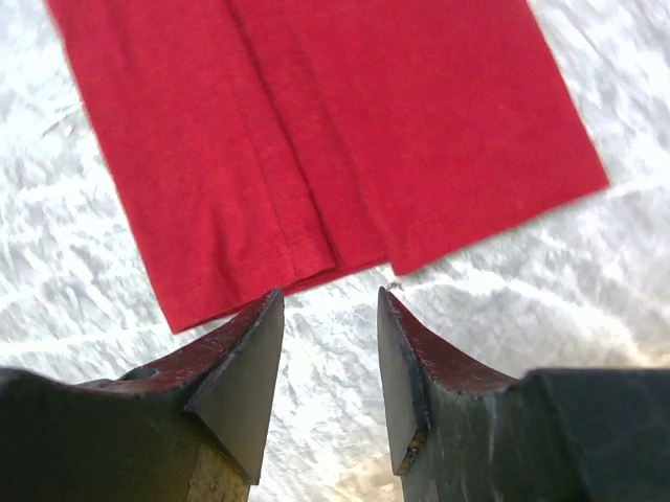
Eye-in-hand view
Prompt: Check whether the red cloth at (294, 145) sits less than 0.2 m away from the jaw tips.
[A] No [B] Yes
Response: B

